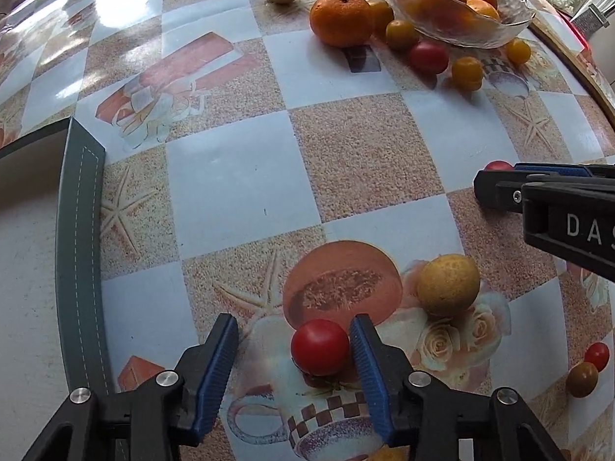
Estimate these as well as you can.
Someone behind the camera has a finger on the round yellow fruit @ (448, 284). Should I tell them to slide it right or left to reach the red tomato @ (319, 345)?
left
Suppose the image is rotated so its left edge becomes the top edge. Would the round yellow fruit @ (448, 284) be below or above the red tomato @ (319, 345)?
below
